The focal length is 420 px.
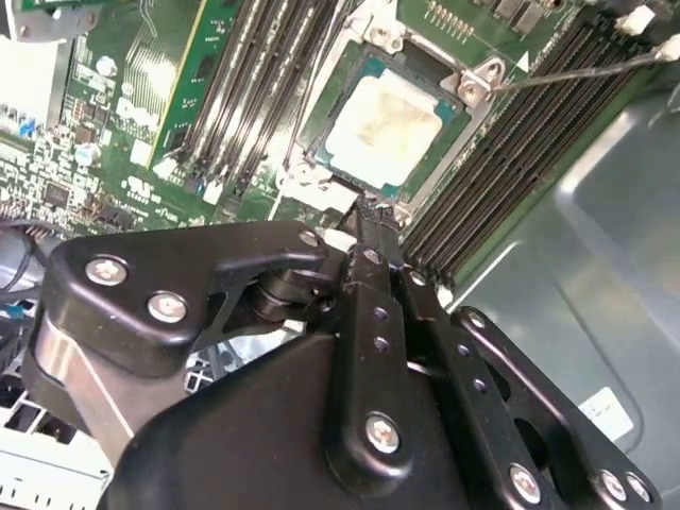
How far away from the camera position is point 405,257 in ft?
0.764

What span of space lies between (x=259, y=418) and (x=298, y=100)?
0.158 meters

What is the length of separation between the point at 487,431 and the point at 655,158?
161 millimetres

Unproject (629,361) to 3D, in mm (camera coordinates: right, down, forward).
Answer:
(100, 37, 143)

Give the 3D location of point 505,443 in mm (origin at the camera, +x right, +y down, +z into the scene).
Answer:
(29, 33, 72)

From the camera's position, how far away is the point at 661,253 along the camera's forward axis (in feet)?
0.497

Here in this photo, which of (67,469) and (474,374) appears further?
(67,469)

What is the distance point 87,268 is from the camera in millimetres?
68

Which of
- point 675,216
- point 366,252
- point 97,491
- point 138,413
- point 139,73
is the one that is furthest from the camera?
point 97,491

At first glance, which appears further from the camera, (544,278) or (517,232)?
(517,232)

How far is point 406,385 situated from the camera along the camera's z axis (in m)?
0.075

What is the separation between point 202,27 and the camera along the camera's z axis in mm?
149

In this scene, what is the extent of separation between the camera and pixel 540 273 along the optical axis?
0.199 meters

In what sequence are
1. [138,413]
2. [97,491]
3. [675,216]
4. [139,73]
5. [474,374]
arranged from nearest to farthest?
[138,413] → [474,374] → [675,216] → [139,73] → [97,491]

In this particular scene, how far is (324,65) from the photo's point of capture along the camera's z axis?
0.182m

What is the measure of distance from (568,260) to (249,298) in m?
0.147

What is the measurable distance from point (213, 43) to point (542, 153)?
15.6cm

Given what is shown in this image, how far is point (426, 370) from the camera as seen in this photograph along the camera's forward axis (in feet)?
0.307

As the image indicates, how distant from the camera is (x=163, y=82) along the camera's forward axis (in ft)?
0.616

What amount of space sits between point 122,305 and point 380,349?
0.047 m

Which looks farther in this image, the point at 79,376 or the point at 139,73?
the point at 139,73

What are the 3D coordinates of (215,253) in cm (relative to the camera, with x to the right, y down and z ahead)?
(-2.6, 0.0, 8.9)
